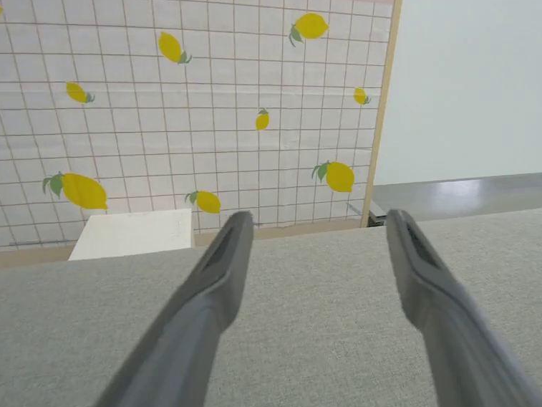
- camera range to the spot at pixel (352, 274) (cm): 32.3
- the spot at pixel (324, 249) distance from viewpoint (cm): 36.7
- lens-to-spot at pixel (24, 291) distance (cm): 31.5
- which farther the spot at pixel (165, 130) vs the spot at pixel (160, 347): spot at pixel (165, 130)
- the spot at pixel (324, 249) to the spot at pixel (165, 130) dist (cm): 54.0
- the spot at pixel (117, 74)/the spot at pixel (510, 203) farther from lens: spot at pixel (510, 203)
